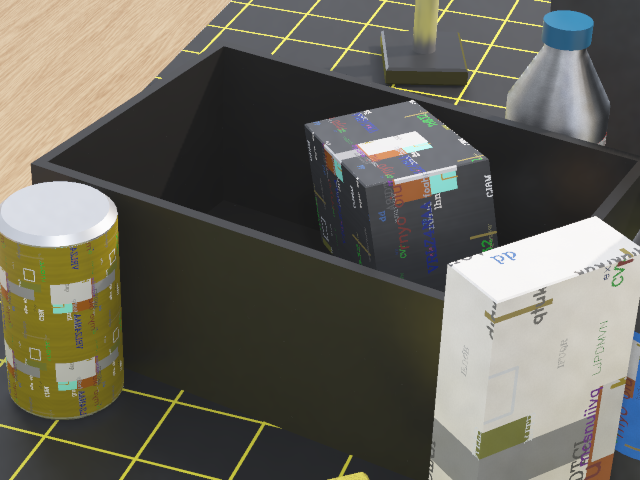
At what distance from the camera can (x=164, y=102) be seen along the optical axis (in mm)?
1006

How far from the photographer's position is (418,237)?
34.08 inches

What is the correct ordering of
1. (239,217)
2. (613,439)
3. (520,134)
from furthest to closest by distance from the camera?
(239,217), (520,134), (613,439)

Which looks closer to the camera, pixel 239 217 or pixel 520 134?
pixel 520 134

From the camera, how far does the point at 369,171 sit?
86.8 centimetres

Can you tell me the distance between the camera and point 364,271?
0.825m

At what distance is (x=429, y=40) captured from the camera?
4.240ft

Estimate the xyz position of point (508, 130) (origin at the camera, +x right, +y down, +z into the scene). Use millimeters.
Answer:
(114, -66, 971)

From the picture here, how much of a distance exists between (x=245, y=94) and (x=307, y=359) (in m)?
0.253

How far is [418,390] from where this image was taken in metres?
0.840

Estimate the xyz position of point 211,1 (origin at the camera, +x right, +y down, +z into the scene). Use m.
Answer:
(-0.239, -0.525, 3.528)

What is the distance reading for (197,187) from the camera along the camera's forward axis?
3.527ft

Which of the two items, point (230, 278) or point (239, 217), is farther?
point (239, 217)

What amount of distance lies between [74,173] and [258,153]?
202 millimetres

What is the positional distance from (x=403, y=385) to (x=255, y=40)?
567 mm

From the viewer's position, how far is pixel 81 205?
86.8 centimetres

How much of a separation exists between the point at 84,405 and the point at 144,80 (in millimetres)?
2333

